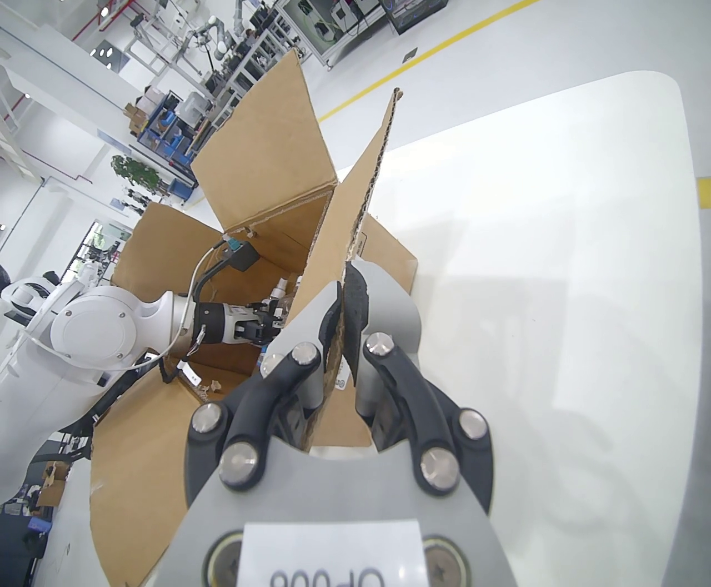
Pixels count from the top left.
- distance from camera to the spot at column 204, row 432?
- 64 millimeters
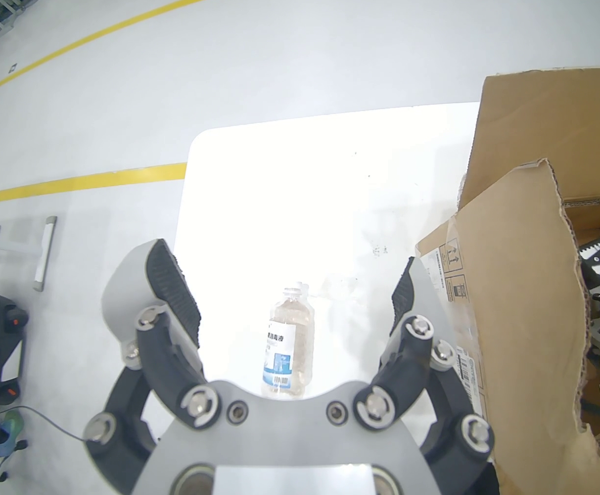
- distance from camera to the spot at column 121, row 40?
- 1610 millimeters
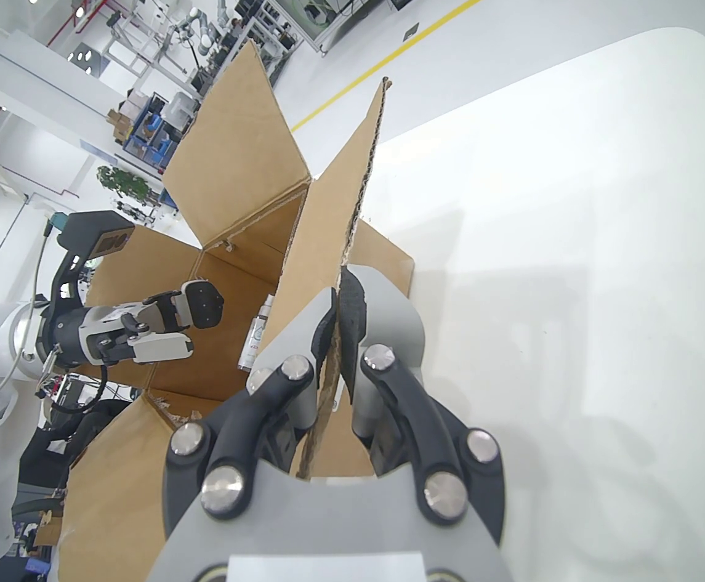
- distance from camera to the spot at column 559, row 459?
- 192 millimeters
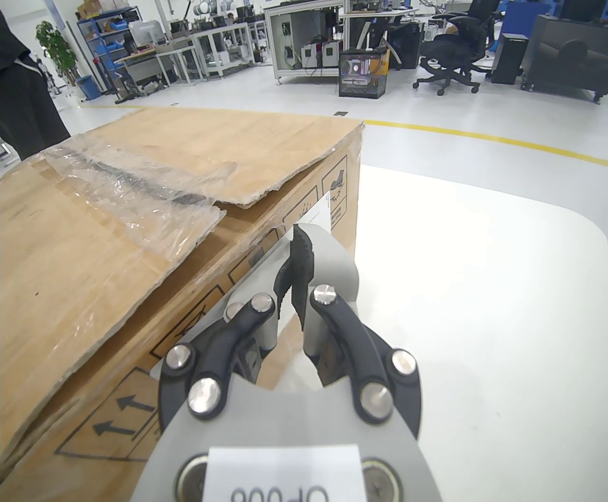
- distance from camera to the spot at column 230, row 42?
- 4042 millimeters
